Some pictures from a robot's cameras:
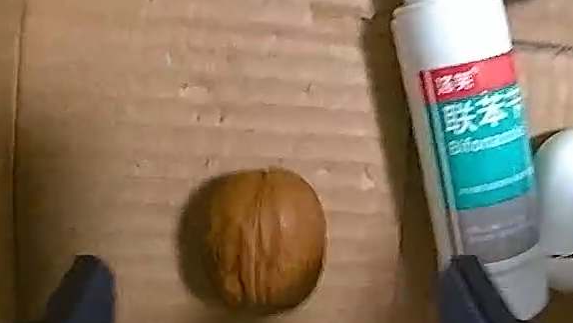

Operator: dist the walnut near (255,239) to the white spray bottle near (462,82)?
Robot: 6.6 cm
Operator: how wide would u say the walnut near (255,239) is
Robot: 3.0 cm
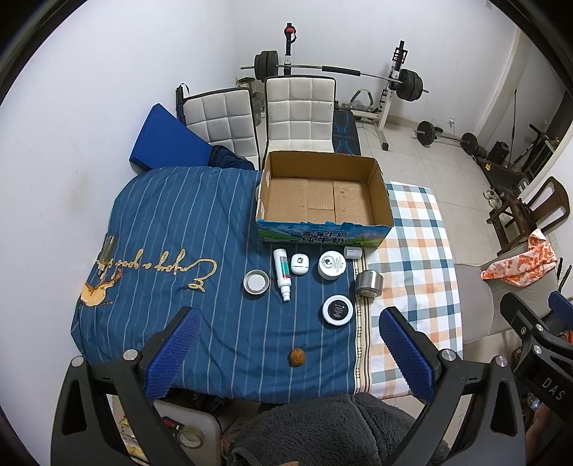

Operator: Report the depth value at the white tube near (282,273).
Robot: 51.7 cm
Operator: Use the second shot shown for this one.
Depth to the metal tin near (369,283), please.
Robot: 47.5 cm
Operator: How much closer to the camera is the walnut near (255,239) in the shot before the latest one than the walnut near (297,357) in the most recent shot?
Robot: 28.2 cm
